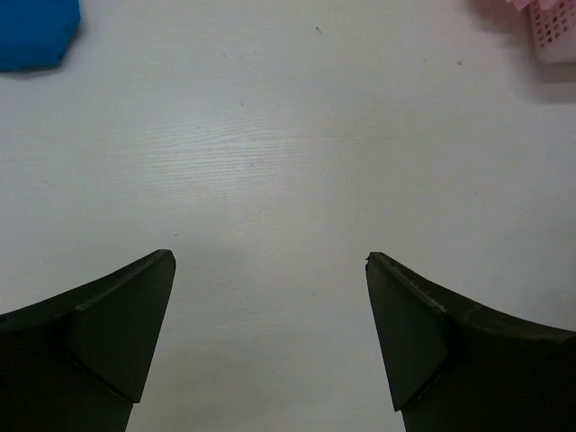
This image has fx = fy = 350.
Question: So is point x=200, y=219 further from the camera than 800 mm, would you say?
[A] No
[B] Yes
Answer: [A]

Question: Depth-wise, which is further back, point x=462, y=274 or point x=266, y=405?
[A] point x=266, y=405
[B] point x=462, y=274
Answer: [B]

Question: Compute the depth difference, point x=373, y=164 minus point x=107, y=110.
[A] 45 mm
[B] 140 mm
[C] 96 mm
[D] 66 mm
Answer: [D]

Question: Looking at this photo, what's the depth of point x=489, y=265?
[A] 472 mm
[B] 915 mm
Answer: [A]

Question: Tell me how far into the scene point x=331, y=412 sits, measured from the camera.
[A] 256 mm
[B] 415 mm
Answer: [B]

